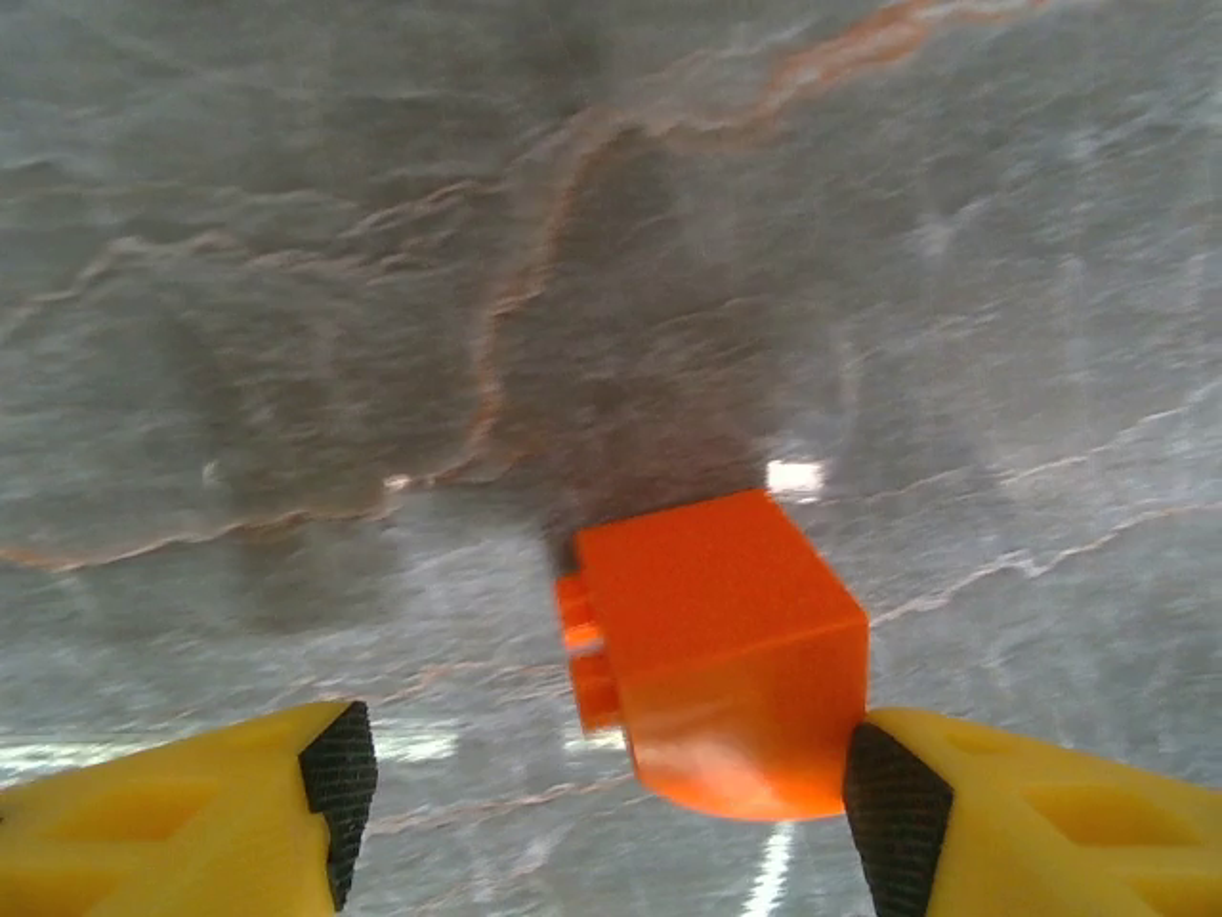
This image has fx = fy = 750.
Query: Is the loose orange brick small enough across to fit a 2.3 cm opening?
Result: No
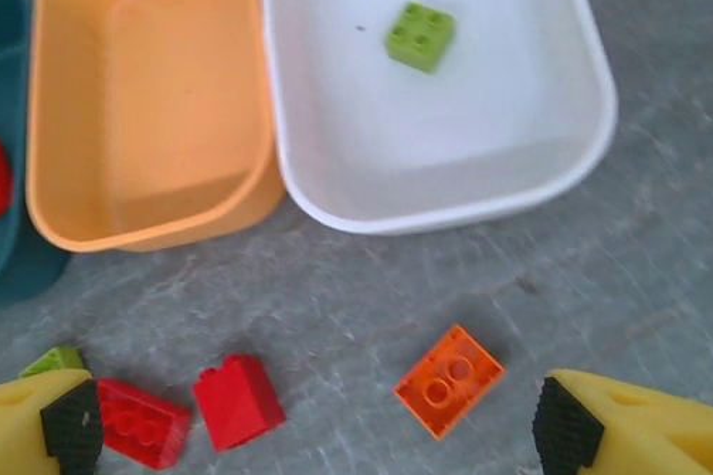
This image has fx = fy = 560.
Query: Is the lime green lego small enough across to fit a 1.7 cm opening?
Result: No
